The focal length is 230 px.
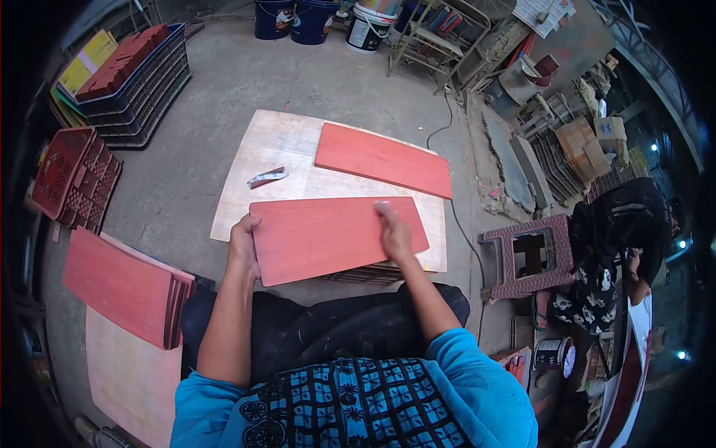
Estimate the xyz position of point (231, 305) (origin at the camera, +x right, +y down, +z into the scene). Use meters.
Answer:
(-0.176, 0.103, 0.263)

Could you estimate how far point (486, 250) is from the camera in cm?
111.7

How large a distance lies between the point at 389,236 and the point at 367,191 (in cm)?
16.5

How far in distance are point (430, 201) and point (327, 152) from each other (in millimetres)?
325

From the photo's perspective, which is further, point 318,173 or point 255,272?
point 318,173

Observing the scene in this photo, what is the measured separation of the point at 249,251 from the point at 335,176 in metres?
0.34

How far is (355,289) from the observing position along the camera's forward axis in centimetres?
83.2

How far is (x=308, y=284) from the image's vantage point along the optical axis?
76.5 centimetres

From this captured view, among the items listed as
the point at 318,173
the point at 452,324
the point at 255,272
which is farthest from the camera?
the point at 318,173

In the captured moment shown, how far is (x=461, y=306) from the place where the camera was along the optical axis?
50.1 cm

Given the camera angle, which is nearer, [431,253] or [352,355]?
[352,355]

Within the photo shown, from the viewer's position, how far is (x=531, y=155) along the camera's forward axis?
1335 millimetres

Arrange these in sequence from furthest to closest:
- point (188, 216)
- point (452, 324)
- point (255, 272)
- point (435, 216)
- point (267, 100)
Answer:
point (267, 100) > point (188, 216) > point (435, 216) > point (452, 324) > point (255, 272)

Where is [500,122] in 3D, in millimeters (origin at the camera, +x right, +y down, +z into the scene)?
(1104, -844, 1425)

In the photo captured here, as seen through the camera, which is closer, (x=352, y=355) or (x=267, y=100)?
(x=352, y=355)

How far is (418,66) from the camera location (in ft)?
4.70

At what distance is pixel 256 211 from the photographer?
38.5 cm

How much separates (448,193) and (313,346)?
1.858 ft

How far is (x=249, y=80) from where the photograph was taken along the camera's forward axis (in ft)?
3.20

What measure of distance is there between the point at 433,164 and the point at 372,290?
1.658 ft

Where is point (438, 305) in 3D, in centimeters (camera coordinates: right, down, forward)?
(14.6, 14.3, 39.8)

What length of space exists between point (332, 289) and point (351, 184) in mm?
404

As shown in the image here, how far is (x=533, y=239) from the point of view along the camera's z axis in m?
1.01
